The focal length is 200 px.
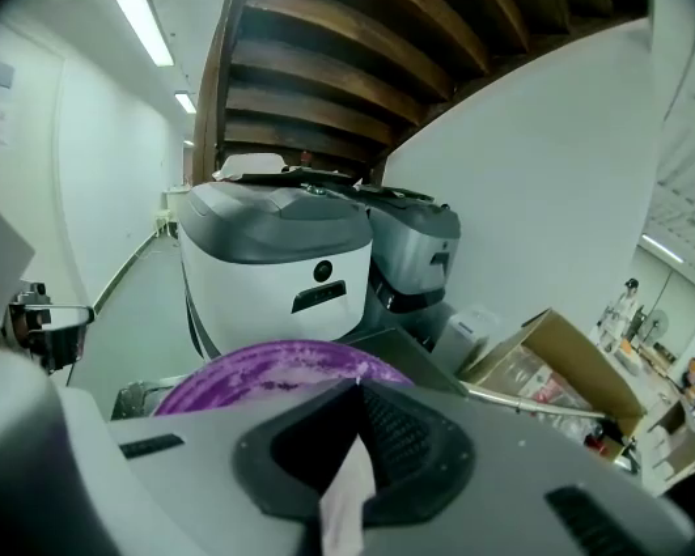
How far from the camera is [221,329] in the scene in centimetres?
38.8

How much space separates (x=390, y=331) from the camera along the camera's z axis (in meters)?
0.406

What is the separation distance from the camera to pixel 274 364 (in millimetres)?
130

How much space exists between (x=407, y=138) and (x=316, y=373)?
1.596 metres

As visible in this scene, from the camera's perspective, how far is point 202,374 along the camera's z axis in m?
0.113

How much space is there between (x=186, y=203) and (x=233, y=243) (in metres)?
0.242

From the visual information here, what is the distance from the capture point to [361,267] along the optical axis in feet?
1.819

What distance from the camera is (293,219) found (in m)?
0.365

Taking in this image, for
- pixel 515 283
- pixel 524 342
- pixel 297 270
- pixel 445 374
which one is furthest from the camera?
pixel 515 283

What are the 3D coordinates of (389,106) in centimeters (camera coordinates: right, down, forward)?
(23.7, -102.6, 94.6)

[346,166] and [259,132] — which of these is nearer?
[259,132]

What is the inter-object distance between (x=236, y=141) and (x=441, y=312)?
175.8 cm

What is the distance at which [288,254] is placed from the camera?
0.377 metres

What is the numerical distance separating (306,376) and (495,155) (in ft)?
4.181

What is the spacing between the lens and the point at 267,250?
0.352 metres

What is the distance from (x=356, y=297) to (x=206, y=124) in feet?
4.573

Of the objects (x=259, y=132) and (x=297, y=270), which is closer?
(x=297, y=270)

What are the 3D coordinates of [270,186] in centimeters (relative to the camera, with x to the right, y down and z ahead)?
(-17.6, -20.7, 41.2)

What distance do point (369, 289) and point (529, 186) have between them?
3.167 feet

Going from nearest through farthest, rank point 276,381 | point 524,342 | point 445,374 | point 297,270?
point 276,381
point 445,374
point 297,270
point 524,342

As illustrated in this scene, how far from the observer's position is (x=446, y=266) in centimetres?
96.0

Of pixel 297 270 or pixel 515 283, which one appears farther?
pixel 515 283

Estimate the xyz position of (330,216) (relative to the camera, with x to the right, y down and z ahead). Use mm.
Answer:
(-37, -133, 416)
